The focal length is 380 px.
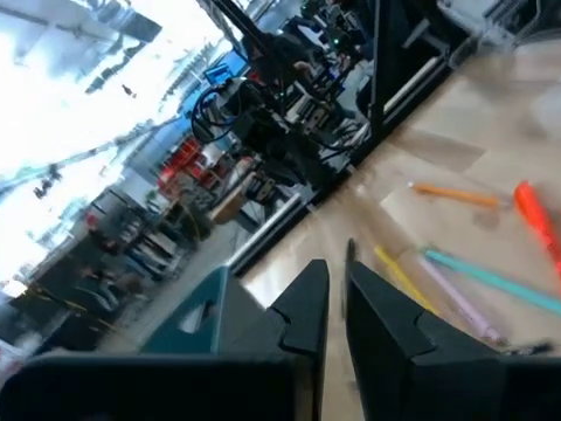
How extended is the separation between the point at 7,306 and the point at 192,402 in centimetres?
443.6

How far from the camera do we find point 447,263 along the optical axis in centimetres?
34.1

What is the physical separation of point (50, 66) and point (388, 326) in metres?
4.67

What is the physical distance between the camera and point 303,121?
0.58 m

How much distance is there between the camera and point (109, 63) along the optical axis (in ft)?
12.91

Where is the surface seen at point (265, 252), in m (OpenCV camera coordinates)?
(-0.028, 0.085, 0.784)

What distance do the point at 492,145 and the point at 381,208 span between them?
0.16m

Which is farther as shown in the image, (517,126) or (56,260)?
(56,260)

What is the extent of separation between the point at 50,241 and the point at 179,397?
14.972 feet

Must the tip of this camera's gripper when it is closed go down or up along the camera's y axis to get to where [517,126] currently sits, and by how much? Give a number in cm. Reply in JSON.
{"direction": "up", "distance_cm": 11.4}

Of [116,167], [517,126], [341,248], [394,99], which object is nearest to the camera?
[517,126]

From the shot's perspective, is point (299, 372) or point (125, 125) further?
point (125, 125)

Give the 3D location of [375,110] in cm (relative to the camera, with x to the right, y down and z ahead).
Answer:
(17.6, -18.4, 68.8)

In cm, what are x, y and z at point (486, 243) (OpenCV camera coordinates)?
(18.2, 2.9, 32.1)

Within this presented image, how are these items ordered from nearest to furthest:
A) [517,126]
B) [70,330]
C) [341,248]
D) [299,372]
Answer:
[299,372], [517,126], [341,248], [70,330]

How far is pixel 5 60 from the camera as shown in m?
3.65

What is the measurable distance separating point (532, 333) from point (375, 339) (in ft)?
0.74

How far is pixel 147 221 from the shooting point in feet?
13.68

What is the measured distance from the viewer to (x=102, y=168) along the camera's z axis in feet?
13.41

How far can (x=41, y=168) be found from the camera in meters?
3.98

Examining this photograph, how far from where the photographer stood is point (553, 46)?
0.46 meters

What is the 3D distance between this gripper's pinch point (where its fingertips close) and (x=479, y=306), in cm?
22.8

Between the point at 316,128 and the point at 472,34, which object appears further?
the point at 472,34

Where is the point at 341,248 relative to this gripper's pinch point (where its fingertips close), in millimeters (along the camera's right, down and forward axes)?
(70, 34, 426)

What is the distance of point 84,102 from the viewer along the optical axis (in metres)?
3.97

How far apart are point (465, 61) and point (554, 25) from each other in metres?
0.17

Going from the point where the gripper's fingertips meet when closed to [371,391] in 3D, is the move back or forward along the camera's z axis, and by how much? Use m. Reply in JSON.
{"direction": "back", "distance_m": 0.030}
